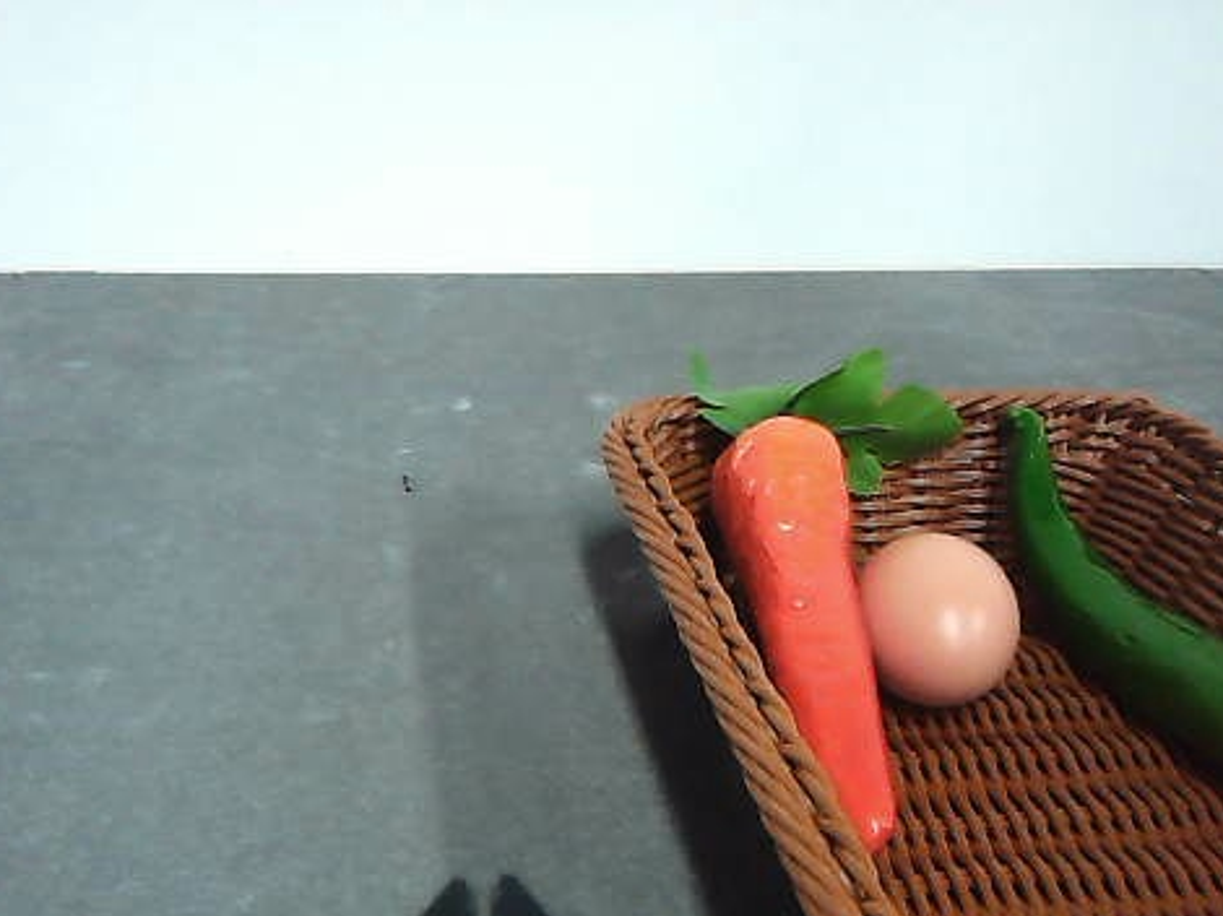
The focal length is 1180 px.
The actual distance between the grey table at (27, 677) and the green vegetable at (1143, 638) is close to 13 inches.
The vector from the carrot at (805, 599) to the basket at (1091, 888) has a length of 4 inches.
